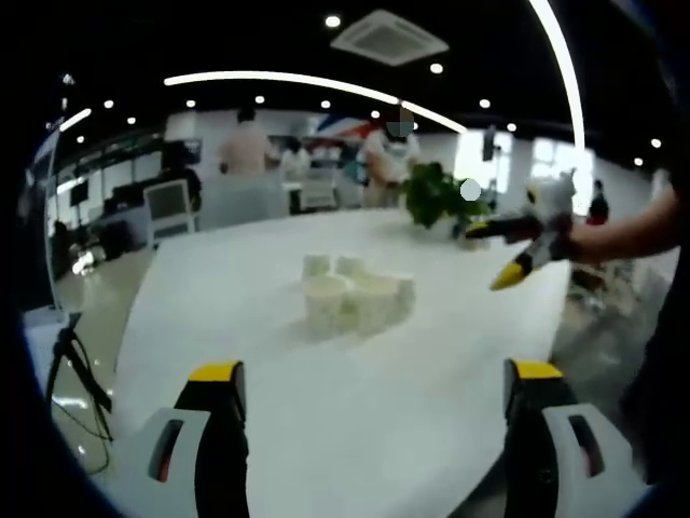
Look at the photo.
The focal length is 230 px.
- the green potted plant at 437,194 depth estimate (inches): 30.3
- pixel 187,317 depth (inches): 13.5
- depth of the white table at 270,410 (inches): 8.7
- depth reading for pixel 396,438 (inches): 8.1
- camera range to pixel 381,305 (inches): 14.2
- pixel 267,132 z distance from camera (inches): 157.5
- camera range to pixel 327,414 (inches): 9.1
- camera depth of pixel 506,126 (inches): 162.3
